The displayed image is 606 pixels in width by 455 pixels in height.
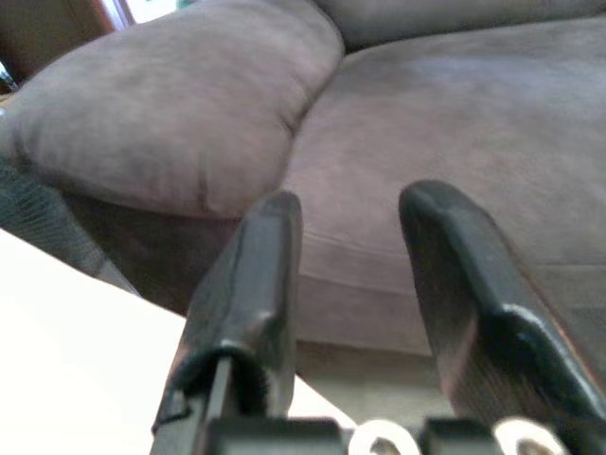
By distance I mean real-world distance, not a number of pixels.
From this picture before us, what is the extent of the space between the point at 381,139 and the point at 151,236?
27.3 centimetres

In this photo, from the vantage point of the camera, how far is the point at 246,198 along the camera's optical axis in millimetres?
350

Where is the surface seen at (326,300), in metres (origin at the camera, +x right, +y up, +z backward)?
(0.024, -0.085, -0.391)

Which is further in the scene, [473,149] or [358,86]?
[358,86]

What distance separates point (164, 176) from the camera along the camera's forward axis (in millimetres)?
320

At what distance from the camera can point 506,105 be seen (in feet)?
1.289

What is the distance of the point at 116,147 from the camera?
0.316 meters

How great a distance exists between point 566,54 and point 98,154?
52.8 cm

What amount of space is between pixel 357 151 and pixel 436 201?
1.089ft

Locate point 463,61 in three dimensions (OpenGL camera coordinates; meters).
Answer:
(0.209, 0.204, -0.496)

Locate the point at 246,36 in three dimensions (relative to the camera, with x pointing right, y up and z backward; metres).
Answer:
(-0.069, 0.220, -0.463)

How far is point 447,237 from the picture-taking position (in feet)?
0.226

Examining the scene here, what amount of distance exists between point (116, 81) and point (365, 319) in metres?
0.328

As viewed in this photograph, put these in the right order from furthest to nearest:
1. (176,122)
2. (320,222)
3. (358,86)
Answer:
(358,86)
(320,222)
(176,122)

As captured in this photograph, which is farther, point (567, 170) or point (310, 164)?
point (310, 164)

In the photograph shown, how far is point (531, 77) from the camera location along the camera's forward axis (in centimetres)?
42.3

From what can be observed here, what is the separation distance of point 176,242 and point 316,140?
0.193 metres

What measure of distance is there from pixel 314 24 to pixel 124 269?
490mm

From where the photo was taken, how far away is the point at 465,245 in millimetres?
65

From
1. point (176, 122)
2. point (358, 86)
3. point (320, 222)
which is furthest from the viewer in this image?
point (358, 86)

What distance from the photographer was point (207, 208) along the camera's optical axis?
337mm

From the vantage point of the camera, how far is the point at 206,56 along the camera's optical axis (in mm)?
393
